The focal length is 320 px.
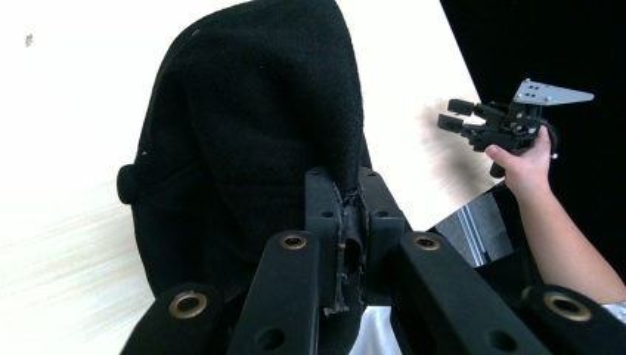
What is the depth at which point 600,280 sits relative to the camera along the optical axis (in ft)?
1.617

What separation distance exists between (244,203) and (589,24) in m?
1.283

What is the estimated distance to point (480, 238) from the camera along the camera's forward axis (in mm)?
1551

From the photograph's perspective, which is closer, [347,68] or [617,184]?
[347,68]

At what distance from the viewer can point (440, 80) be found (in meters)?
0.621

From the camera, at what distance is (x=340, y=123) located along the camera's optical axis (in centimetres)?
10.6

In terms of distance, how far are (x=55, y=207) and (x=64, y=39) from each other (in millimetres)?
177

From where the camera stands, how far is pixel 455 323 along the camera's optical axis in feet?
0.168

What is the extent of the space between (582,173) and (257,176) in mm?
1307

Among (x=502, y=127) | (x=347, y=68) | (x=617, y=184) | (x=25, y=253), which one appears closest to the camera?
(x=347, y=68)

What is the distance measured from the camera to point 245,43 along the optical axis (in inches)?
4.60

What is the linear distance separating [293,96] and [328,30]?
32 mm

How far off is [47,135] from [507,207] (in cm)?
164.8

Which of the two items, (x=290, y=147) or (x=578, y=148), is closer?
(x=290, y=147)

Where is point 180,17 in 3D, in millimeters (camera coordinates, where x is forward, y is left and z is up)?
(398, 166, 201)

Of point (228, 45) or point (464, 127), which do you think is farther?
point (464, 127)

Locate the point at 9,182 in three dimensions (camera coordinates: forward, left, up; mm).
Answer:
(291, 278, -4)

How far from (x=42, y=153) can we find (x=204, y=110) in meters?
0.281

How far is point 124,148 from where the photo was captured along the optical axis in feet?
1.120

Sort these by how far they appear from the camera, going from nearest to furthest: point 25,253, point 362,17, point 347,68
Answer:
point 347,68
point 25,253
point 362,17

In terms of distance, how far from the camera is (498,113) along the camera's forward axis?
1.666 feet

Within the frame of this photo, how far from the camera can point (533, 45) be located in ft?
3.566

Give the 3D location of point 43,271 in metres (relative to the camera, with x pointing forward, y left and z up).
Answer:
(0.290, 0.246, -0.085)
